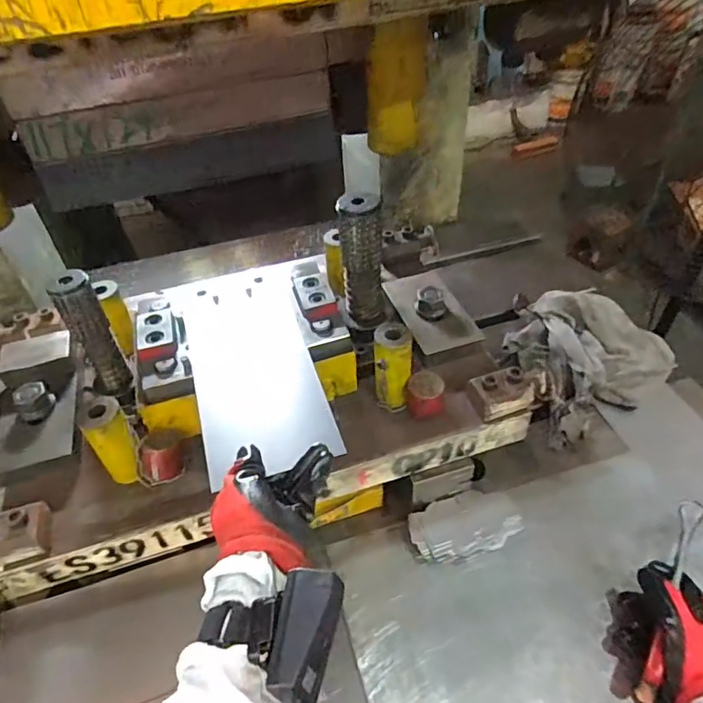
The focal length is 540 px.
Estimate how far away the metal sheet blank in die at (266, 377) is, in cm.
56.0
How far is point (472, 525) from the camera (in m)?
0.616
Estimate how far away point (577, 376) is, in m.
0.764
